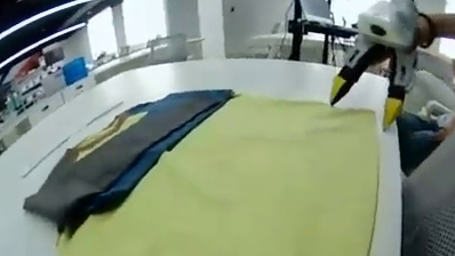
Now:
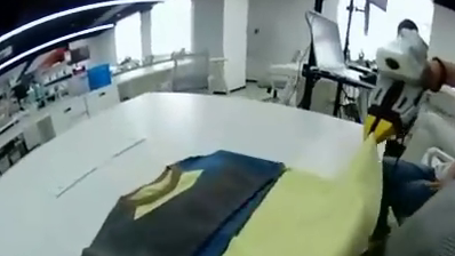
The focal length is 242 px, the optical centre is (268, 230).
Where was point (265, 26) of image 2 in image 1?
[241, 4]
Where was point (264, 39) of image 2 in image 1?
[241, 16]
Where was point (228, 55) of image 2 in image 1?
[204, 34]
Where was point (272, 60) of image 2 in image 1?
[251, 34]
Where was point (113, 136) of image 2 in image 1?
[86, 110]
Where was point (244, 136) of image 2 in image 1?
[231, 82]
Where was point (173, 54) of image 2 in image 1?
[148, 42]
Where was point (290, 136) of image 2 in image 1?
[284, 78]
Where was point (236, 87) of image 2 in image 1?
hidden
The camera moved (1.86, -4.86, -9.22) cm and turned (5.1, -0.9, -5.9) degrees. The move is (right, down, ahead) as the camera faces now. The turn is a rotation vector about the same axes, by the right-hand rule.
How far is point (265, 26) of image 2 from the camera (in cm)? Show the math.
Same point in image 1: (241, 4)
Lens distortion: too large to triangulate
Estimated depth ≈ 362.1 cm
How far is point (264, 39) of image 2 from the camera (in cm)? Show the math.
Same point in image 1: (241, 16)
Lens distortion: too large to triangulate
Estimated depth ≈ 382.4 cm
